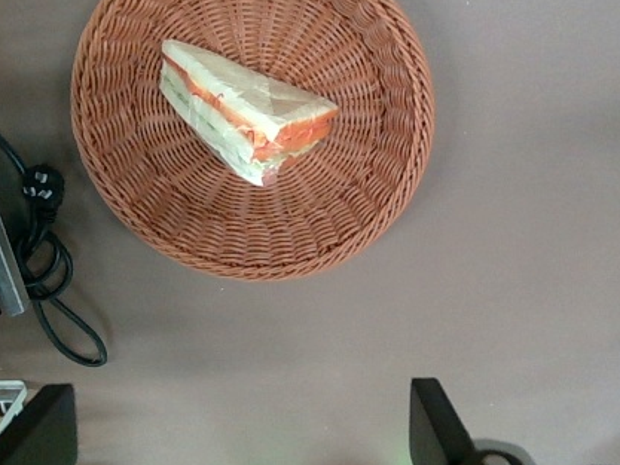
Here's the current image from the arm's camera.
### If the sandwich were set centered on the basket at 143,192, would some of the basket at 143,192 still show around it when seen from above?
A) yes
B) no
A) yes

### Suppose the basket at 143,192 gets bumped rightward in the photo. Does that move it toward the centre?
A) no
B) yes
B) yes

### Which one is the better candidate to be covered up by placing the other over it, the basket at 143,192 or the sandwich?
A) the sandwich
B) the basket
A) the sandwich

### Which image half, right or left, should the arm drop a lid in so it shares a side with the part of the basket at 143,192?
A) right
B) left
B) left

